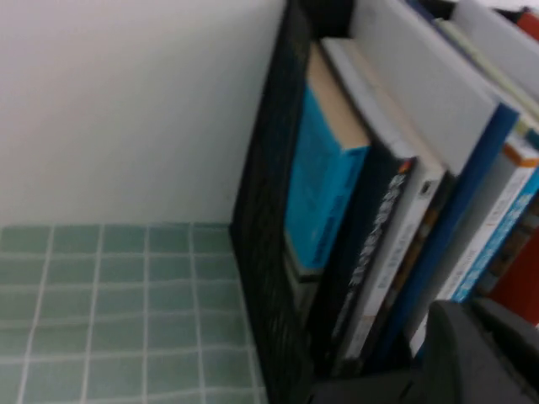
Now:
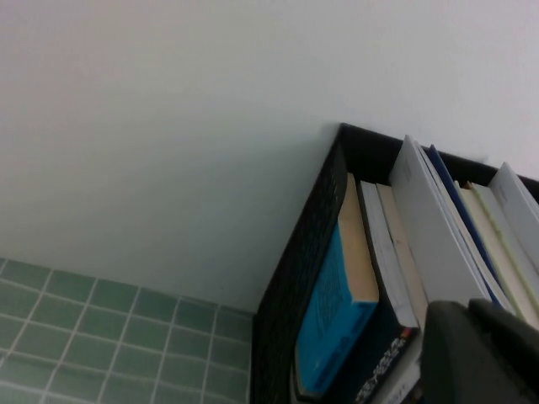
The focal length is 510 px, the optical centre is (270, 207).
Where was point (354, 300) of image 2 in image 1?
[343, 149]
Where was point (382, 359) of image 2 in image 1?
[382, 205]
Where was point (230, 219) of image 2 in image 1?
[181, 124]
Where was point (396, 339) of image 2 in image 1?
[394, 178]
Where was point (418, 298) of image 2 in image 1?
[408, 133]
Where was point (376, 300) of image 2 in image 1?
[367, 144]
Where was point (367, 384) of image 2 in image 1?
[370, 238]
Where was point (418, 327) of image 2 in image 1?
[417, 155]
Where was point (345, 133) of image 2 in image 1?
out of view
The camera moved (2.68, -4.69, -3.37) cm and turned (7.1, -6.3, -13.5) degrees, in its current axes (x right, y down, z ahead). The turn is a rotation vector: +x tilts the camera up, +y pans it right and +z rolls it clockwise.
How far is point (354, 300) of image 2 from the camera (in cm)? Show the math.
In image 1: (343, 149)
Lens distortion: small
Without the rotation = (343, 149) rotated by (-7.1, 6.3, 13.5) degrees = (405, 237)
Disparity in y = 237 - 300 = -63 px
Pixels from centre = 237 - 207 = 30 px
Depth = (focal length · move down - pixels from centre · move ahead) / disparity = (510 · (-4.69) - 30 · (-3.37)) / (-63) = (-2391.9 - (-101.1)) / (-63) = -2290.8 / (-63) = 36.4 cm
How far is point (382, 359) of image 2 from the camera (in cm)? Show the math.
In image 1: (382, 205)
Lens distortion: small
Without the rotation = (382, 205) rotated by (-7.1, 6.3, 13.5) degrees = (433, 303)
Disparity in y = 303 - 359 = -56 px
Pixels from centre = 303 - 207 = 96 px
Depth = (focal length · move down - pixels from centre · move ahead) / disparity = (510 · (-4.69) - 96 · (-3.37)) / (-56) = (-2391.9 - (-323.52)) / (-56) = -2068.38 / (-56) = 36.9 cm
